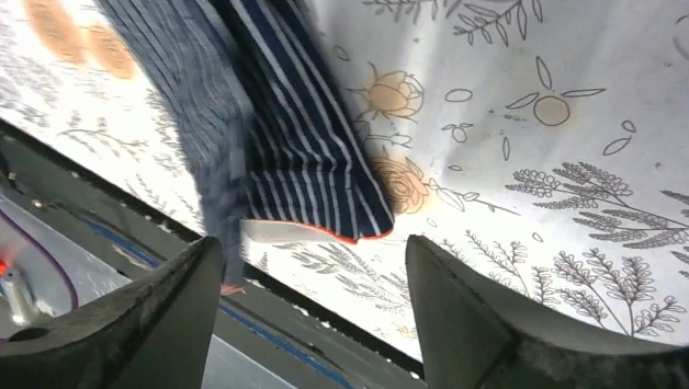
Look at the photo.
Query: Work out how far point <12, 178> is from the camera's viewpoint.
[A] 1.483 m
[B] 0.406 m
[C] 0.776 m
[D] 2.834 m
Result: [B]
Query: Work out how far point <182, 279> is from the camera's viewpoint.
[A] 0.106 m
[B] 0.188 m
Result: [A]
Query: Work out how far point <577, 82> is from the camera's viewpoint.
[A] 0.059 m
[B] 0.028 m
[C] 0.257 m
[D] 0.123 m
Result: [D]
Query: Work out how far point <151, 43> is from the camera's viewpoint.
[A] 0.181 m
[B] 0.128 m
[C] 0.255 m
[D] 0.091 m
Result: [A]
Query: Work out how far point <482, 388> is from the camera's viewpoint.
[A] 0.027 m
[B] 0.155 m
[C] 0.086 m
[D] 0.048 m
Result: [C]
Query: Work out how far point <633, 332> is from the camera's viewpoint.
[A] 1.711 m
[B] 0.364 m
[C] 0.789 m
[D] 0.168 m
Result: [D]
